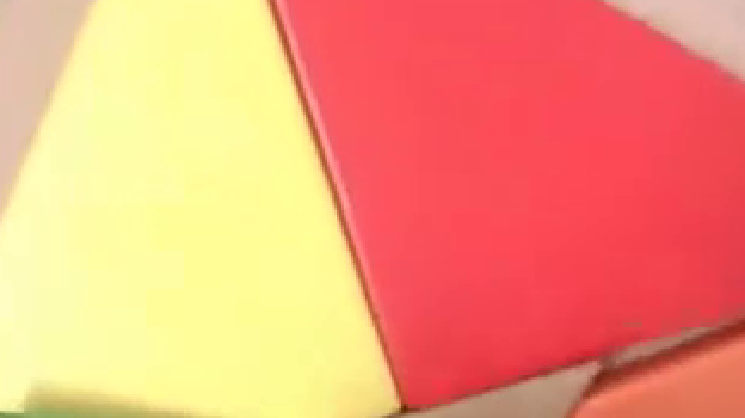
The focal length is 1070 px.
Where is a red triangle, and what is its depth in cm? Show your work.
Position in the image: (569, 192)
Opposite edges: (394, 368), (603, 4)
Apparent size = sqrt((603 - 394)**2 + (368 - 4)**2) = 420 px
Physical size ~ 4.5 cm
Distance from the camera = focal length * physical size / apparent size = 1070 * 4.5 / 420 = 11.5 cm
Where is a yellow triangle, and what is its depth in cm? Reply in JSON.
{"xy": [170, 271], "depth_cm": 12.0}
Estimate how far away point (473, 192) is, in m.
0.12
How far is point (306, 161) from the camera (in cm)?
11.7
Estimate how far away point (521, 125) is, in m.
0.12
